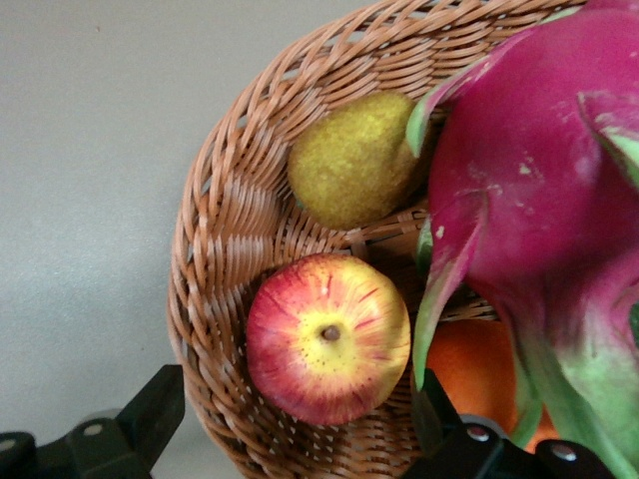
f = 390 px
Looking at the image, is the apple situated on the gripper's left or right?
Right
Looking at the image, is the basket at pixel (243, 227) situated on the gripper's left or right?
Left
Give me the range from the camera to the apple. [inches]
Around 6.0 inches
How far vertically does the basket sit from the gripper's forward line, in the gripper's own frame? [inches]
2.7 inches up
